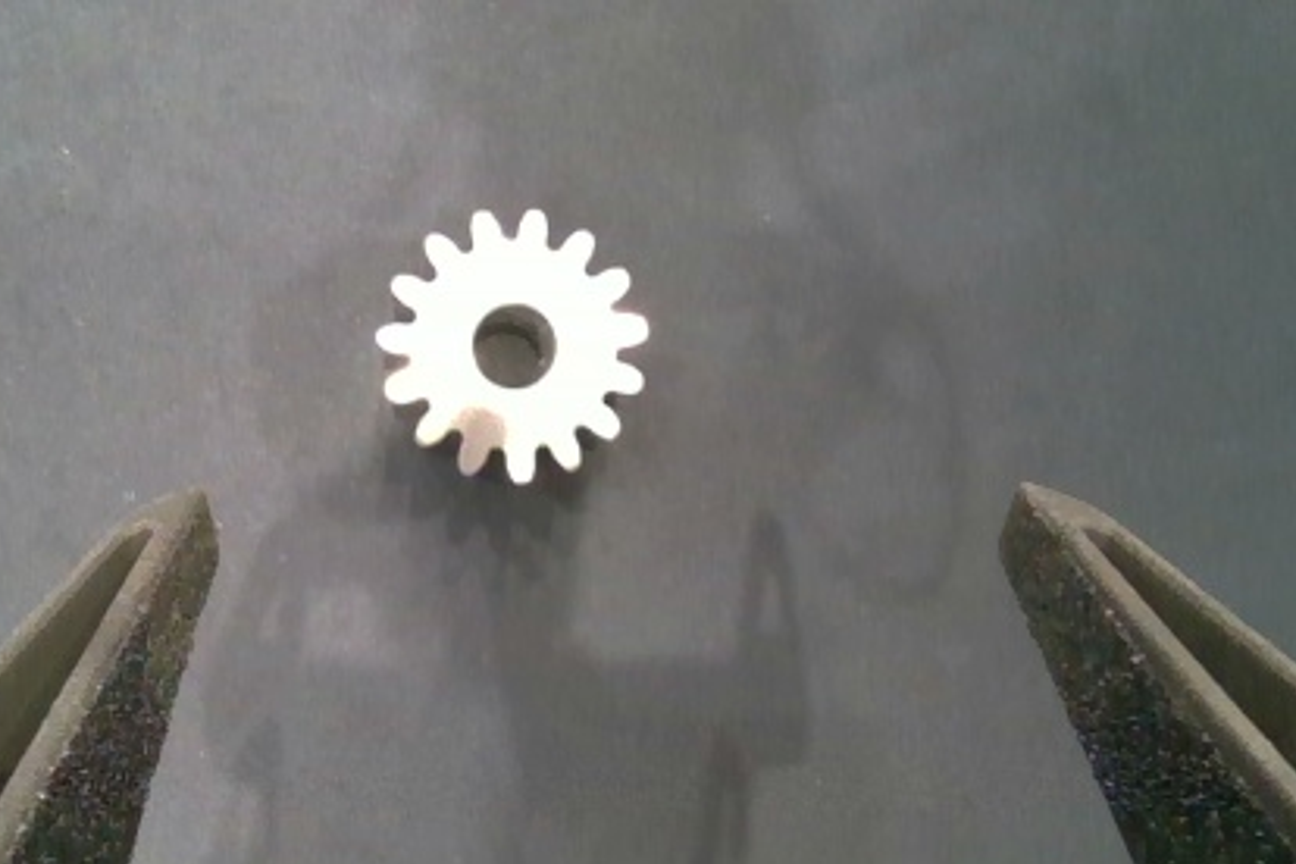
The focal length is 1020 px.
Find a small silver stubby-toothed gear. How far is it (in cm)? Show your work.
Location: (511, 286)
Edges: (393, 282), (606, 395)
Size in pixels = sqrt((606 - 393)**2 + (395 - 282)**2) = 241 px
Real size ~ 4.4 cm
Distance from the camera = focal length * real size / size in pixels = 1020 * 4.4 / 241 = 18.6 cm
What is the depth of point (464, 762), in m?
0.226
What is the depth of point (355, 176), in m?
0.211
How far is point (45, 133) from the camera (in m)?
0.206
